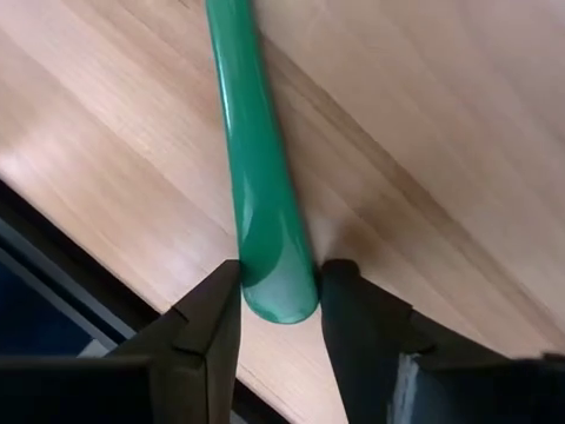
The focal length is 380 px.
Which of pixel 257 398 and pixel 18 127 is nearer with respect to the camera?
pixel 18 127

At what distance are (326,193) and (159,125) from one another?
4.0 cm

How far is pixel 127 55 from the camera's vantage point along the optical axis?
7.7 cm

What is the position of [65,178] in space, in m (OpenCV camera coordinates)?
(-0.056, -0.009, 0.094)

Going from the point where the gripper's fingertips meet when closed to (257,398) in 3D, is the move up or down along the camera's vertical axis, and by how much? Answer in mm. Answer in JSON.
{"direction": "down", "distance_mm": 40}

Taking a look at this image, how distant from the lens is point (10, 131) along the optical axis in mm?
92

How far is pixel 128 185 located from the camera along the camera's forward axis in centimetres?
9.1

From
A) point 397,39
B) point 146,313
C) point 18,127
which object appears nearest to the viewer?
point 397,39

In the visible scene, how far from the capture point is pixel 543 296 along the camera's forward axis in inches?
3.47

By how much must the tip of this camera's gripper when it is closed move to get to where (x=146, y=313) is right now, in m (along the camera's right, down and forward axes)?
(-0.041, 0.012, 0.002)

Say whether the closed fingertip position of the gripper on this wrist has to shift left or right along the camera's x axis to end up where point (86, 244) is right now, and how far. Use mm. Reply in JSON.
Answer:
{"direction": "left", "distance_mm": 55}

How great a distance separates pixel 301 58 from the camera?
0.073 meters

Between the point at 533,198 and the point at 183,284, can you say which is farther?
the point at 183,284

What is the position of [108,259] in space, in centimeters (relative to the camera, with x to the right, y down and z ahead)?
(-4.9, 1.3, 10.4)

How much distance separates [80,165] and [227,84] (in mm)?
46

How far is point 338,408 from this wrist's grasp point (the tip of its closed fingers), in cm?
4.4

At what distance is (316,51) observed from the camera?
0.073m

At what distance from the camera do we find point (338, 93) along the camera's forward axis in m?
0.076

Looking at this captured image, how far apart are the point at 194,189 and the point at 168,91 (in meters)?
0.023

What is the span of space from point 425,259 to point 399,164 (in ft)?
0.077

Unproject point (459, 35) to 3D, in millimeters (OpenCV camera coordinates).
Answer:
(30, -30, 69)

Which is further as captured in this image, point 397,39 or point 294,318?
point 294,318

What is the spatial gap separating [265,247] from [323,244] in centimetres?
1.3

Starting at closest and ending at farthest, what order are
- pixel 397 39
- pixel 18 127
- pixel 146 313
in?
pixel 397 39, pixel 18 127, pixel 146 313

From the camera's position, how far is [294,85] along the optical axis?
0.075m

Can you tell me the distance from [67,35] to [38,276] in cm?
7.4

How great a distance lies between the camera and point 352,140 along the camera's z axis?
0.079 meters
